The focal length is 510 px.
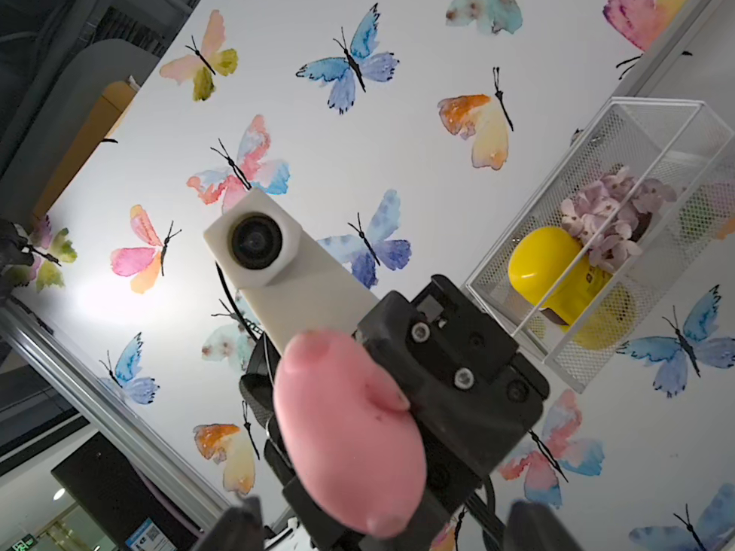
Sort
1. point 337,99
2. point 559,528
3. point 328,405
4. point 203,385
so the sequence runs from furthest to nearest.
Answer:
1. point 203,385
2. point 337,99
3. point 328,405
4. point 559,528

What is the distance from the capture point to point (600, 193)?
18.49 inches

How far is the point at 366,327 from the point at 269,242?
48mm

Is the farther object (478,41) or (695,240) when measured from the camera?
(478,41)

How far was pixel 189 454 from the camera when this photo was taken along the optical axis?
29.69 inches

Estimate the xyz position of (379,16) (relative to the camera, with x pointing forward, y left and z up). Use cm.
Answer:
(66.9, -1.6, 32.8)

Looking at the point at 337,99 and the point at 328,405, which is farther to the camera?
the point at 337,99

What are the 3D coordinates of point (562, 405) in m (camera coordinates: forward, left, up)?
(0.678, -0.259, -0.159)

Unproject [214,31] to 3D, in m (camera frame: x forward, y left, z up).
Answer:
(0.716, 0.222, 0.331)

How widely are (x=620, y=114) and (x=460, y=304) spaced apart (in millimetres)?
482

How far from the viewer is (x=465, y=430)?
0.169 meters

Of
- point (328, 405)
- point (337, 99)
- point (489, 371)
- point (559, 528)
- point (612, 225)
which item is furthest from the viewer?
point (337, 99)

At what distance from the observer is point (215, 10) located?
71.4cm

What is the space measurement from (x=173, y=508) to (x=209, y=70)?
1.897ft

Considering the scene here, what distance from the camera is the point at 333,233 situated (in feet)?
2.342

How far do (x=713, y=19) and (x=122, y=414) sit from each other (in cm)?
91.3

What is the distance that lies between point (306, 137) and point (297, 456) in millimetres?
640

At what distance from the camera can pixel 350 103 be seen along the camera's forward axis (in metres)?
0.691

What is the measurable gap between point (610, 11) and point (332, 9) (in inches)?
14.06

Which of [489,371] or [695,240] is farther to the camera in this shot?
[695,240]

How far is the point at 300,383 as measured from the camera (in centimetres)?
11.4

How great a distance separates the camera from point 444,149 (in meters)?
0.674

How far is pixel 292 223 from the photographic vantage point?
0.194 meters
